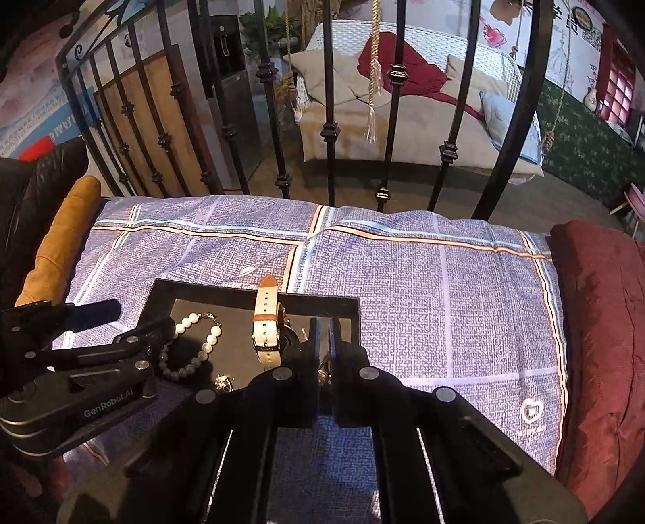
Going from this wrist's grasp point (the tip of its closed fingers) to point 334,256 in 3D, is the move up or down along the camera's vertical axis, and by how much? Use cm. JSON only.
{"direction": "up", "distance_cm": 4.1}

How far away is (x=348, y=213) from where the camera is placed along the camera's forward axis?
30.6 cm

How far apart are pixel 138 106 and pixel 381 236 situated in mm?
697

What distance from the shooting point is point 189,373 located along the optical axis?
0.628ft

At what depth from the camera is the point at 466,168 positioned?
0.808 metres

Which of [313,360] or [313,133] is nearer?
[313,360]

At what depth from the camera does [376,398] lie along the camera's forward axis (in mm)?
68

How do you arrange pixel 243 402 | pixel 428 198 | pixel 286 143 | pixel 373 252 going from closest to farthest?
pixel 243 402 → pixel 373 252 → pixel 428 198 → pixel 286 143

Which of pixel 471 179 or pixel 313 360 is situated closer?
pixel 313 360

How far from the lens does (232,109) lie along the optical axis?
0.865 meters

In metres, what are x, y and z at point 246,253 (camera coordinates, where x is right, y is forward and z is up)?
(-0.085, 0.274, 0.008)

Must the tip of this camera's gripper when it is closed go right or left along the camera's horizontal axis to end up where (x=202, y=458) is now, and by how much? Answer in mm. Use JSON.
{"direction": "left", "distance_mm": 32}

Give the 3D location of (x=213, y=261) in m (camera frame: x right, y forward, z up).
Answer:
(-0.124, 0.266, -0.001)

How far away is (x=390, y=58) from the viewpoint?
918 mm

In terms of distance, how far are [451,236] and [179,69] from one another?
61.5 centimetres

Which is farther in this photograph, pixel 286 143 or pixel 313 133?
pixel 286 143

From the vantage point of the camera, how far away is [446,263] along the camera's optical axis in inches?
9.83

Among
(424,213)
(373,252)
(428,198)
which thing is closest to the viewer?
(373,252)

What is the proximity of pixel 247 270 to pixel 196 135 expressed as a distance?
0.450m

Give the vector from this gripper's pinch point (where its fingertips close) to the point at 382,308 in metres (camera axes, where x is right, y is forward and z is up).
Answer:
(0.057, 0.099, -0.009)

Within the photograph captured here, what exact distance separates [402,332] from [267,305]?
0.124 metres

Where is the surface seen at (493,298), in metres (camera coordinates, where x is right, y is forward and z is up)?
(0.186, 0.219, -0.041)

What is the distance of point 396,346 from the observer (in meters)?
0.206

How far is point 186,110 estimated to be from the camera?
433mm

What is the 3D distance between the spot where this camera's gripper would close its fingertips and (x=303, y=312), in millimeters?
97

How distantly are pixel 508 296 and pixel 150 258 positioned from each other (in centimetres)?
44.1

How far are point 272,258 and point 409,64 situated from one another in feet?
4.187
